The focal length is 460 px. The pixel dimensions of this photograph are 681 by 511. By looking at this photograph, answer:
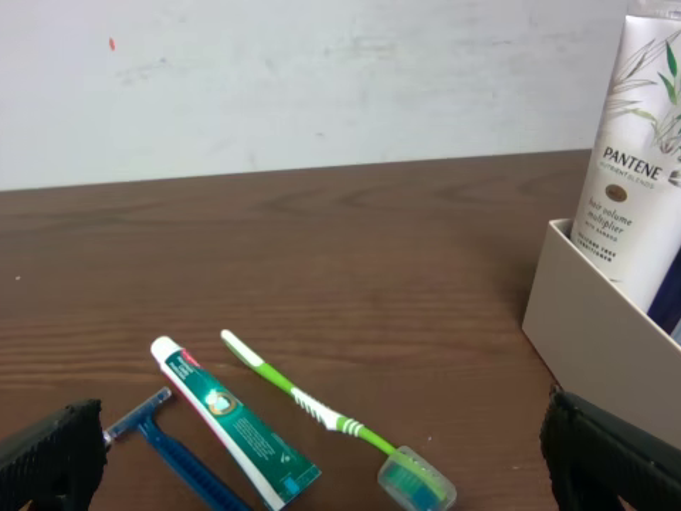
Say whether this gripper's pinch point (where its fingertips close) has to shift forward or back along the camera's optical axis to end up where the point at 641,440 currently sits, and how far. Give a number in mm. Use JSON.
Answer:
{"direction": "back", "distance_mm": 22}

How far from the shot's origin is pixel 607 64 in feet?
1.87

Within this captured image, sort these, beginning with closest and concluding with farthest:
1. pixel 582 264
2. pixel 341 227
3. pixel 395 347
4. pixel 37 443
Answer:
pixel 37 443
pixel 582 264
pixel 395 347
pixel 341 227

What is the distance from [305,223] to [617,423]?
1.393 feet

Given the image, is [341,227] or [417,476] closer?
[417,476]

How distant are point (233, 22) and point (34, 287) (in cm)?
34.5

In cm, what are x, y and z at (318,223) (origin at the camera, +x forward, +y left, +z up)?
(49.0, 2.4, 3.4)

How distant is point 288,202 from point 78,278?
23.3 centimetres

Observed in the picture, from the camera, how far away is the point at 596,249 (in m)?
0.25

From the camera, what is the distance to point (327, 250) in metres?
0.45

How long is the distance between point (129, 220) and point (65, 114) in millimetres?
168

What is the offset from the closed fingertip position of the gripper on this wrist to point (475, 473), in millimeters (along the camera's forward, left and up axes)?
(161, -81, -85)

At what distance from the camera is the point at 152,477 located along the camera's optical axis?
254 millimetres

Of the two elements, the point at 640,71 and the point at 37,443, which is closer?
the point at 37,443

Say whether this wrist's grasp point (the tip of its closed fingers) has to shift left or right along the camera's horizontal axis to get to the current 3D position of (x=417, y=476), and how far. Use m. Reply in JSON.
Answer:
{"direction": "right", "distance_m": 0.046}

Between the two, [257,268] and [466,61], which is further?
[466,61]

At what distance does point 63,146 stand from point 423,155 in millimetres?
462

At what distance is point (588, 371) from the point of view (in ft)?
0.87

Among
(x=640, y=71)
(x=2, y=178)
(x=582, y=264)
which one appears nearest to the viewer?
(x=640, y=71)

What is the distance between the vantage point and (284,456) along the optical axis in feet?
0.84

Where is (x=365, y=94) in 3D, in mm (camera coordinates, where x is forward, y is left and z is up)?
(561, -29, 195)

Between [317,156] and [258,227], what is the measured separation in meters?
0.16

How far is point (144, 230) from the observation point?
485 millimetres

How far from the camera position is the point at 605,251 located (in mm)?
249

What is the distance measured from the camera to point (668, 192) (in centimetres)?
22.1

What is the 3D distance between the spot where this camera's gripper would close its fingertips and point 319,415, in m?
0.20

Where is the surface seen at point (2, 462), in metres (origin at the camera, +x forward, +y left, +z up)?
(0.064, 0.050, -0.030)
